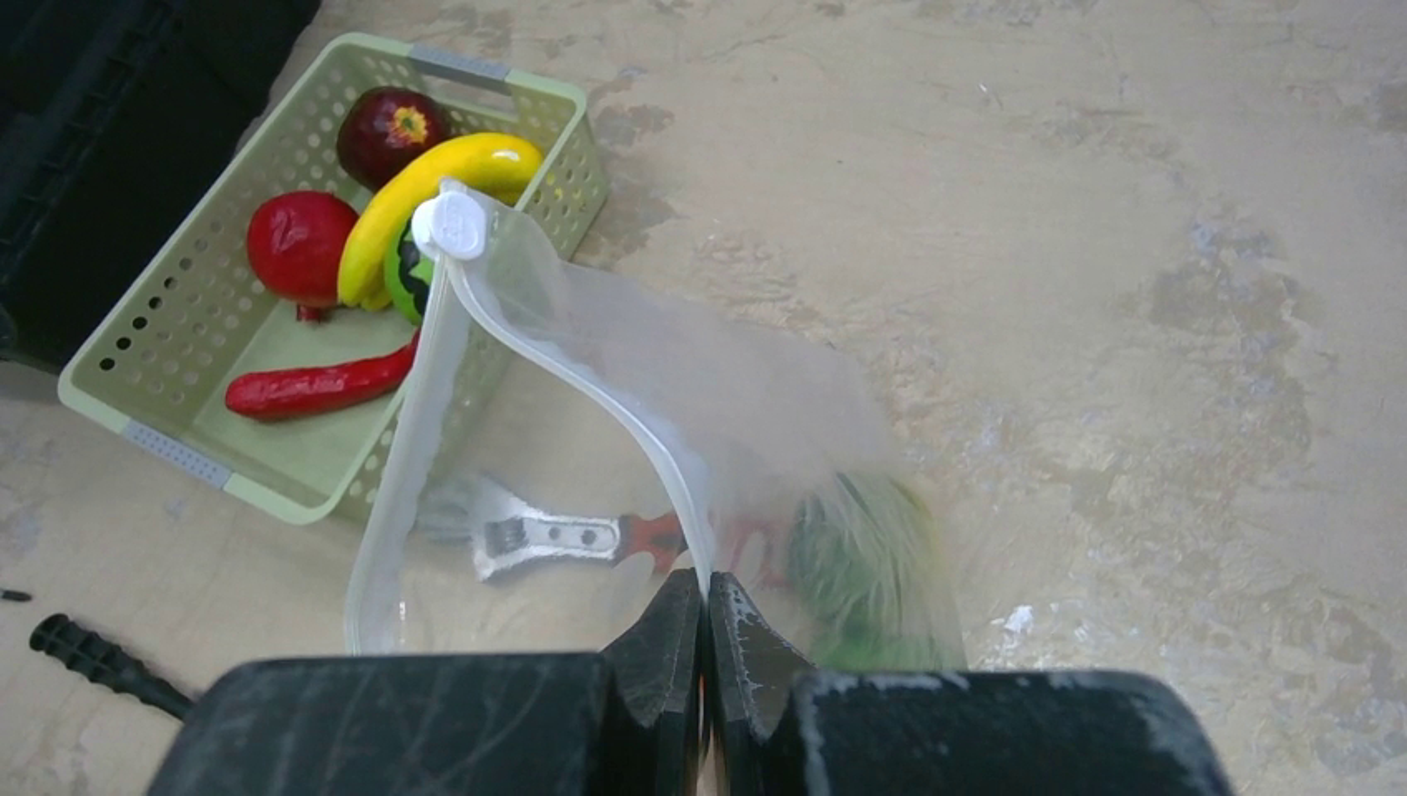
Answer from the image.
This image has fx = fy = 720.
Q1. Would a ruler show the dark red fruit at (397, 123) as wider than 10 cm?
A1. nope

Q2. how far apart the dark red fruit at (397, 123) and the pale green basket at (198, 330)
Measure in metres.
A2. ~0.190 m

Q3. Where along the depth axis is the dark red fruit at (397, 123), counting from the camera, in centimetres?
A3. ~46.4 cm

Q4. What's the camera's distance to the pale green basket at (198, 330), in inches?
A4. ~18.5 in

